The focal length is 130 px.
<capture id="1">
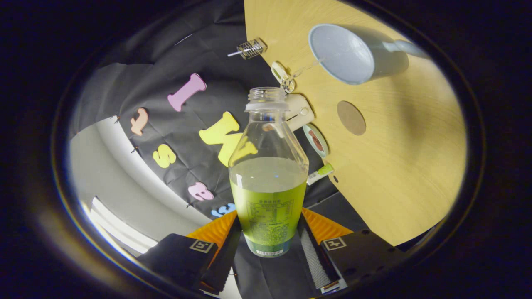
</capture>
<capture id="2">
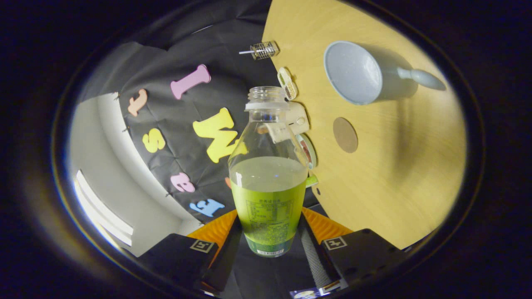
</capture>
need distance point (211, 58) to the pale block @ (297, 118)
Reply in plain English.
Straight-line distance, point (211, 58) to the pale block @ (297, 118): 0.661 metres.
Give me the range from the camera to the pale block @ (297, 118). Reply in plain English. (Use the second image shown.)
Along the camera's viewing axis, the pale block @ (297, 118) is 0.493 metres out.
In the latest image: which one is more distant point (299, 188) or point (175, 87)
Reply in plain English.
From the camera's viewpoint, the farther of point (299, 188) and point (175, 87) is point (175, 87).
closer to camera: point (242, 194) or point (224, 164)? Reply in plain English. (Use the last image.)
Measured from the camera, the closer of point (242, 194) and point (224, 164) is point (242, 194).
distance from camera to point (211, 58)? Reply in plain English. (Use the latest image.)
Point (211, 58) has a depth from the camera of 0.531 metres.
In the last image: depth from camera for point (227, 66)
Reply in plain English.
Point (227, 66) sits 0.573 metres from the camera.
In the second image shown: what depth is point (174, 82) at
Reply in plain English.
The z-distance from the camera to point (174, 82) is 0.563 metres.
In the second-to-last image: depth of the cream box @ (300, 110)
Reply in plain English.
Relative to the camera, the cream box @ (300, 110) sits at a depth of 0.473 metres.
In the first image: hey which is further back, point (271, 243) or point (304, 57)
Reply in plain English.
When point (271, 243) and point (304, 57) are compared by camera distance, the farther is point (304, 57).
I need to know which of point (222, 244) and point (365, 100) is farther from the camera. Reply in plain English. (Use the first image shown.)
Between point (365, 100) and point (222, 244), the one that lies farther from the camera is point (365, 100).
